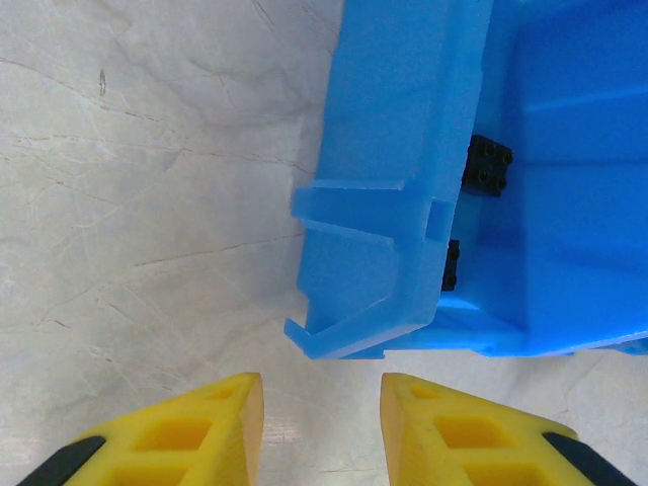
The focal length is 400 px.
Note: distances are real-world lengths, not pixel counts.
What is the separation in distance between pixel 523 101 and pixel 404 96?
0.517 ft

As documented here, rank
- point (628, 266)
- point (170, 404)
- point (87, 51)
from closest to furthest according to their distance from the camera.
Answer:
point (170, 404) < point (87, 51) < point (628, 266)

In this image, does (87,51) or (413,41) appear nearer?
(413,41)

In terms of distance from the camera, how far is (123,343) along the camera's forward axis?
18.9cm

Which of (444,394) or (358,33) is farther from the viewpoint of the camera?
(358,33)

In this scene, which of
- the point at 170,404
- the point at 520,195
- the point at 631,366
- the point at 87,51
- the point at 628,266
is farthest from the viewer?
the point at 631,366

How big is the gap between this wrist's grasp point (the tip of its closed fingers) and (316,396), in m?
0.16

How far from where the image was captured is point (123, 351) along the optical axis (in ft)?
0.62

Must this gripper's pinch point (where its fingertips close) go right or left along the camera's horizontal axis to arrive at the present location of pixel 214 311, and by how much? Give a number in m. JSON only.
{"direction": "left", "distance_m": 0.055}

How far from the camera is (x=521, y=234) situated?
24.1 cm

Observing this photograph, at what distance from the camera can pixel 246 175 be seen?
204 millimetres

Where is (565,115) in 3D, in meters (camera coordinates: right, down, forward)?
(0.142, -0.074, 0.226)

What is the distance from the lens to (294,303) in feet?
0.74

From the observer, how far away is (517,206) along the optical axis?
246mm

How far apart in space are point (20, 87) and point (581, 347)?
0.958 feet

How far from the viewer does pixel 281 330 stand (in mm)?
225

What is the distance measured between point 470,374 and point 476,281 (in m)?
0.08

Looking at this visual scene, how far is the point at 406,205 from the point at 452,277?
134mm

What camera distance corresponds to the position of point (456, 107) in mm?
115

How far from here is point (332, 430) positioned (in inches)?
9.84

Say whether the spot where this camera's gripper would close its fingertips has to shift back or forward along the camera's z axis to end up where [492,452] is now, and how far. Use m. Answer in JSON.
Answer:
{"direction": "back", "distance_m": 0.032}

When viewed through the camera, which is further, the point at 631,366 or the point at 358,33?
the point at 631,366

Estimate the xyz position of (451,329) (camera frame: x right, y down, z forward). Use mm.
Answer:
(71, 46, 212)

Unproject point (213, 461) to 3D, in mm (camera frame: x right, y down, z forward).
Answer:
(-16, 32, 58)

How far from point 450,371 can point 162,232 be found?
0.22 meters

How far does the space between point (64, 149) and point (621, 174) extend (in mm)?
263

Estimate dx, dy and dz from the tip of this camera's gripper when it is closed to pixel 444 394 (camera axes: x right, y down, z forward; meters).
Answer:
(0.024, -0.006, -0.016)
